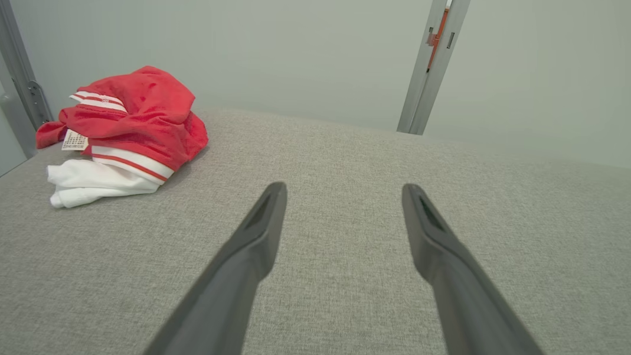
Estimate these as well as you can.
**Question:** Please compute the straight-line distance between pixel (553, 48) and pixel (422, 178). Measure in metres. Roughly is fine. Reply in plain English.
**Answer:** I'd say 0.60 m.

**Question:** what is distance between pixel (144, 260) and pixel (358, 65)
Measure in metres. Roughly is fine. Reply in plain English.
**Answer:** Around 0.62 m, point to point.

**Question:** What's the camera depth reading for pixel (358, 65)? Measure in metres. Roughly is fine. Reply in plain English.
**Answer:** Approximately 0.68 m.

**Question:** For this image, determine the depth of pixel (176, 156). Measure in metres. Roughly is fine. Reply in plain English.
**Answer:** About 0.27 m from the camera.

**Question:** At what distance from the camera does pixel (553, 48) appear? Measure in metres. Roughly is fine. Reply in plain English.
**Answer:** Approximately 0.61 m.

